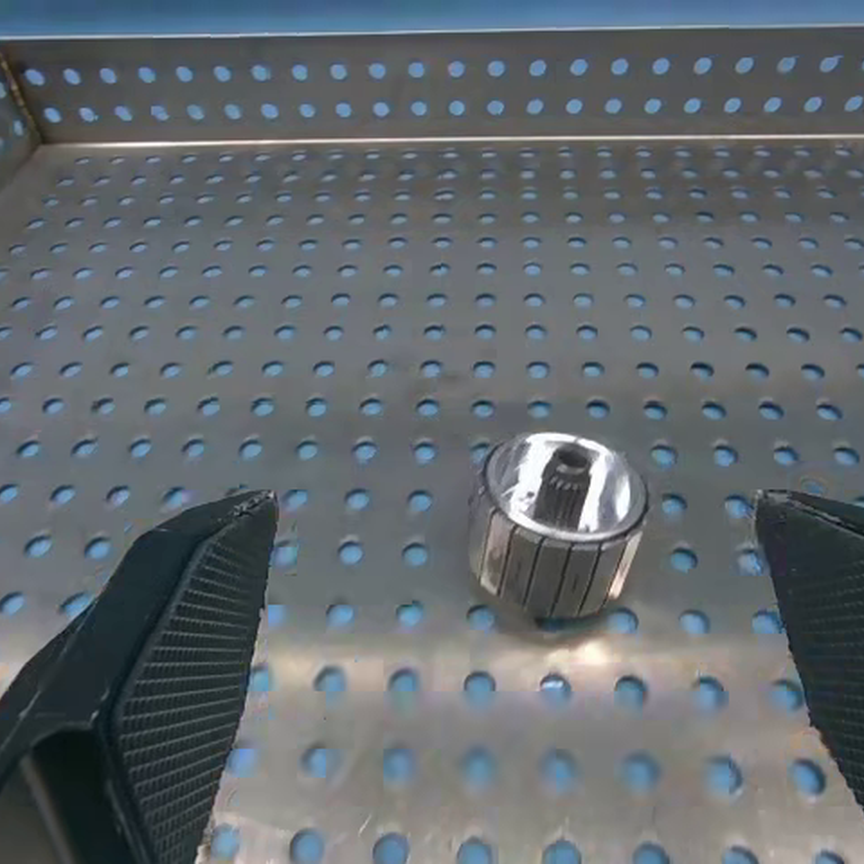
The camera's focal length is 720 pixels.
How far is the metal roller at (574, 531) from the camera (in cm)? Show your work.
Actual size ~ 4.0 cm
Edge pixels: (473, 506), (637, 547)
Size in pixels = sqrt((637 - 473)**2 + (547 - 506)**2) = 169 px
Distance from the camera = focal length * actual size / size in pixels = 720 * 4.0 / 169 = 17.0 cm
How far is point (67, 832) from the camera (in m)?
0.059
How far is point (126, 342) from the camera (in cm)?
23.2
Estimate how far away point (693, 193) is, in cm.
28.0
